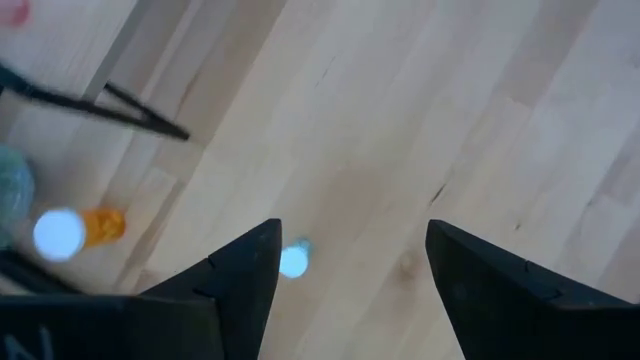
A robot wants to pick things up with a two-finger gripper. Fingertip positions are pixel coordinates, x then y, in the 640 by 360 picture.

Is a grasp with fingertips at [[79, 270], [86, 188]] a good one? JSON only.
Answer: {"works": true}

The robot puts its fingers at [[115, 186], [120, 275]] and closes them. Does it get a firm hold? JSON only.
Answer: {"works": false, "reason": "slips"}

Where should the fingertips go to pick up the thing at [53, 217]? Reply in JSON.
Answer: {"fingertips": [[77, 197], [89, 261]]}

